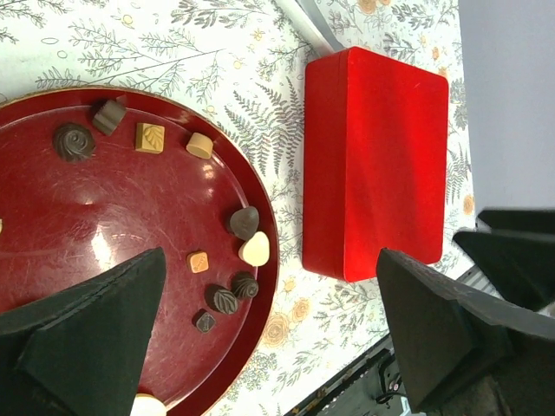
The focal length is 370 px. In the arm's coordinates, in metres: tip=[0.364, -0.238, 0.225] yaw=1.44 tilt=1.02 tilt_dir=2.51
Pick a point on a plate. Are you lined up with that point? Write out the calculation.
Plate: pixel (88, 211)
Where the gripper would land if lowered vertically: (122, 227)
Offset right in the picture ≈ -0.026 m
Offset up in the picture ≈ 0.014 m
Picture right, in the arm's axes = (cos(yaw), sin(yaw)) = (cos(1.44), sin(1.44)) = (0.130, 0.991)
Picture up, in the arm's axes = (-sin(yaw), cos(yaw)) = (-0.991, 0.130)
Move = offset right × picture right + offset up × picture up = -0.026 × (0.130, 0.991) + 0.014 × (-0.991, 0.130) = (-0.017, -0.024) m
New position = tip + move = (0.364, -0.238) + (-0.017, -0.024) = (0.347, -0.262) m
Distance to move = √((-0.017)² + (-0.024)²) = 0.029 m
Lined up (within 0.02 m)? 0.029 ≥ 0.02, so no
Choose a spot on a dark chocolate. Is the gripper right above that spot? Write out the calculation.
Dark chocolate: pixel (73, 142)
Where the gripper would land if lowered vertically: (122, 227)
Offset right in the picture ≈ -0.040 m
Offset up in the picture ≈ 0.065 m
Picture right, in the arm's axes = (cos(yaw), sin(yaw)) = (cos(1.44), sin(1.44)) = (0.130, 0.991)
Picture up, in the arm's axes = (-sin(yaw), cos(yaw)) = (-0.991, 0.130)
Move = offset right × picture right + offset up × picture up = -0.040 × (0.130, 0.991) + 0.065 × (-0.991, 0.130) = (-0.070, -0.031) m
New position = tip + move = (0.364, -0.238) + (-0.070, -0.031) = (0.294, -0.269) m
Distance to move = √((-0.070)² + (-0.031)²) = 0.077 m
Lined up (within 0.02 m)? 0.077 ≥ 0.02, so no
